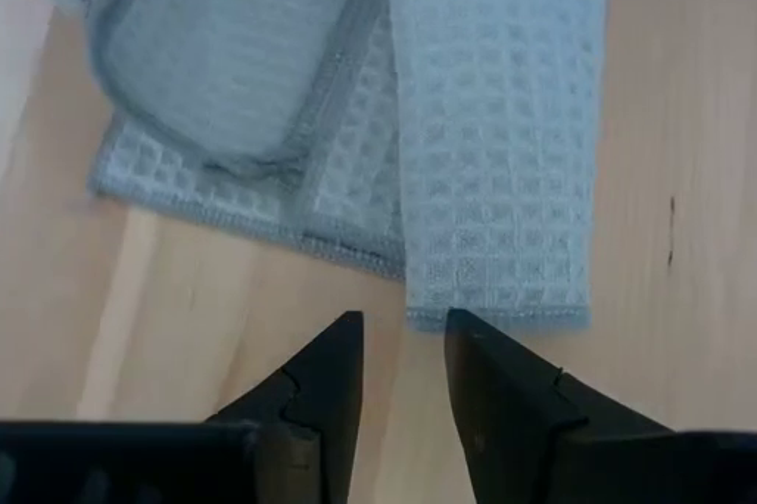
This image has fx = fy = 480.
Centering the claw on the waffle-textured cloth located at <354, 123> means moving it one centimetre left and four centimetres up.
